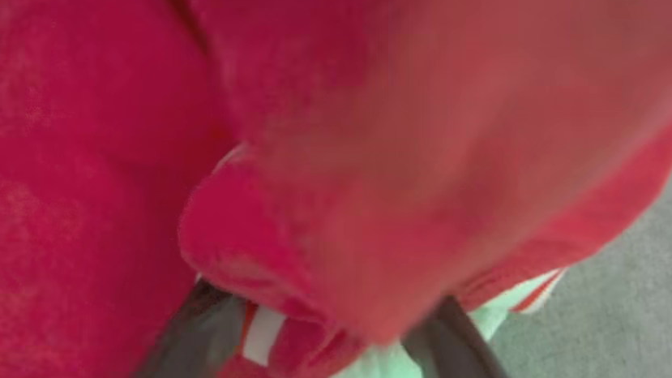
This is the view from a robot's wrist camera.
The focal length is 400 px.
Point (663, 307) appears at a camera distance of 0.173 m.
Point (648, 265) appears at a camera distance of 0.170 m.
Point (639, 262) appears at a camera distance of 0.167 m.
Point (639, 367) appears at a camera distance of 0.167 m.
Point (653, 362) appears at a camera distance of 0.171 m.
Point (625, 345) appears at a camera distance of 0.164 m.
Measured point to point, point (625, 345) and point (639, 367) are 0.013 m apart.
